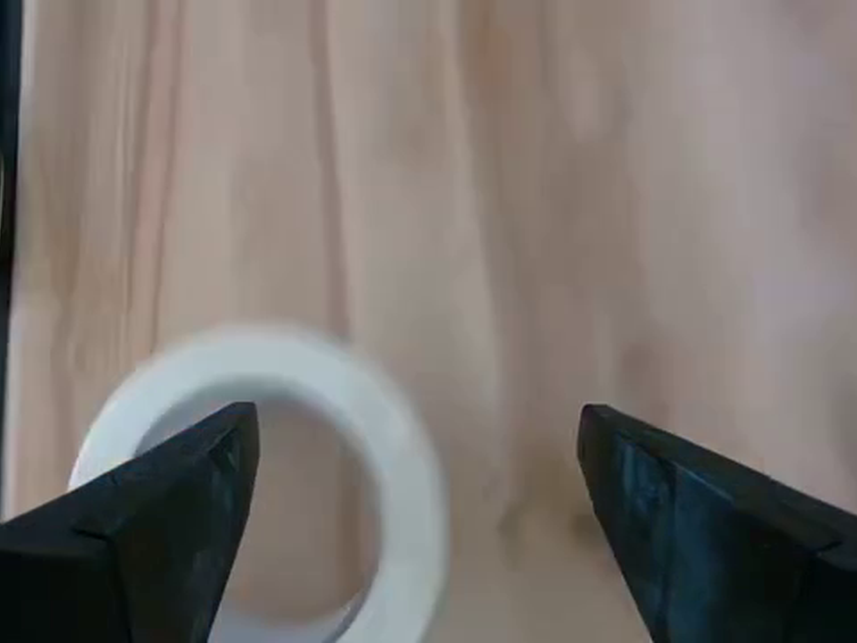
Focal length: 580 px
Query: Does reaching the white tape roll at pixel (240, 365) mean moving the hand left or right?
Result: left
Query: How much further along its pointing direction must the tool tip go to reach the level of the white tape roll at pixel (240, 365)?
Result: 62 mm
